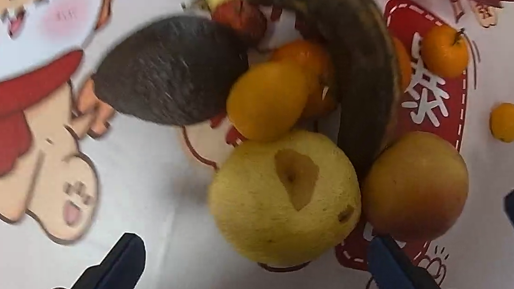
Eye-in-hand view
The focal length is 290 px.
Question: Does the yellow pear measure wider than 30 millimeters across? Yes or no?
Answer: yes

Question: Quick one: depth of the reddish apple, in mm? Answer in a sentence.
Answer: I'd say 119 millimeters.

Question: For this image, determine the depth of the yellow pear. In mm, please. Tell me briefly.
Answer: 116 millimeters from the camera.

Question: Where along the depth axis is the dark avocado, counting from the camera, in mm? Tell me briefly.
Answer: Approximately 118 millimeters.

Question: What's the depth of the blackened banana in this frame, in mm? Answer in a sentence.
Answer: The camera is 118 millimeters from the blackened banana.

